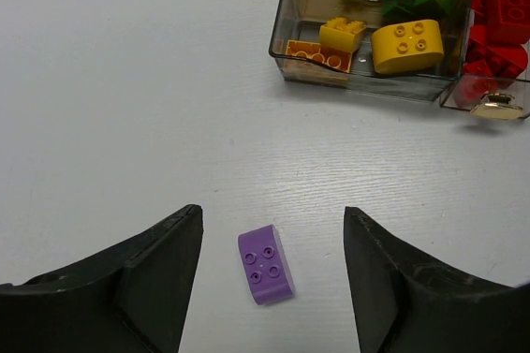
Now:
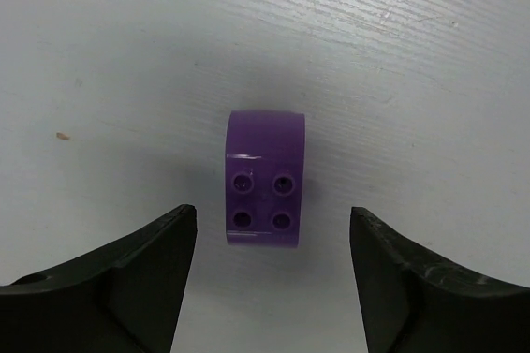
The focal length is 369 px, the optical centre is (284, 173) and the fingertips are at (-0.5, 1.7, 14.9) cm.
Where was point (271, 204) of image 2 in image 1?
[266, 263]
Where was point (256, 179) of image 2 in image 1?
[256, 253]
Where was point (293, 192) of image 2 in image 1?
[274, 253]
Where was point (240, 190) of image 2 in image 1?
[249, 261]
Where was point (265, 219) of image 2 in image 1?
[266, 273]
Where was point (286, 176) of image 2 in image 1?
[268, 246]
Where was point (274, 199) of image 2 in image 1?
[266, 260]
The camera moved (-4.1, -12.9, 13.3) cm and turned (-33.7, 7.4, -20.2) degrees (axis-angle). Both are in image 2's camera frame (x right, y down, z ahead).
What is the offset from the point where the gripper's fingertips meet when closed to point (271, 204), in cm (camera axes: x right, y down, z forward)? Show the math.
Same point in image 1: (266, 263)
Lens distortion: small
Without the rotation = (266, 263) rotated by (33.7, -7.4, 20.2) degrees = (224, 21)
Disparity in y = 21 − 204 = -183 px
Pixels from centre = 21 − 173 = -152 px
Depth = (focal length × move down − pixels from centre × move ahead) ÷ disparity = (369 × (-12.9) − (-152) × 13.3) ÷ (-183) = (-4760.1 − (-2021.6)) ÷ (-183) = -2738.5 ÷ (-183) = 15.0 cm
Right of the camera = (x − centre x) × depth ÷ focal length = (271 − 284) × 15.0 ÷ 369 = -0.5 cm
Down from the camera = (y − centre y) × depth ÷ focal length = (204 − 173) × 15.0 ÷ 369 = 1.3 cm
Offset = (right, down, depth) − fingertips = (-0.5, 1.3, 15.0) − (-0.5, 1.7, 14.9) = (0.0, -0.4, 0.1) cm
Would the fingertips close on that exact spot? yes
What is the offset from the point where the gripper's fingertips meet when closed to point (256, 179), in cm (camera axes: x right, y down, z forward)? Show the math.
Same point in image 1: (256, 253)
Lens distortion: small
Without the rotation = (256, 253) rotated by (33.7, -7.4, 20.2) degrees = (217, 6)
Disparity in y = 6 − 179 = -173 px
Pixels from centre = 6 − 173 = -167 px
Depth = (focal length × move down − pixels from centre × move ahead) ÷ disparity = (369 × (-12.9) − (-167) × 13.3) ÷ (-173) = (-4760.1 − (-2221.1)) ÷ (-173) = -2539 ÷ (-173) = 14.7 cm
Right of the camera = (x − centre x) × depth ÷ focal length = (256 − 284) × 14.7 ÷ 369 = -1.1 cm
Down from the camera = (y − centre y) × depth ÷ focal length = (179 − 173) × 14.7 ÷ 369 = 0.2 cm
Offset = (right, down, depth) − fingertips = (-1.1, 0.2, 14.7) − (-0.5, 1.7, 14.9) = (-0.6, -1.5, -0.2) cm
Would the fingertips close on that exact spot? maybe
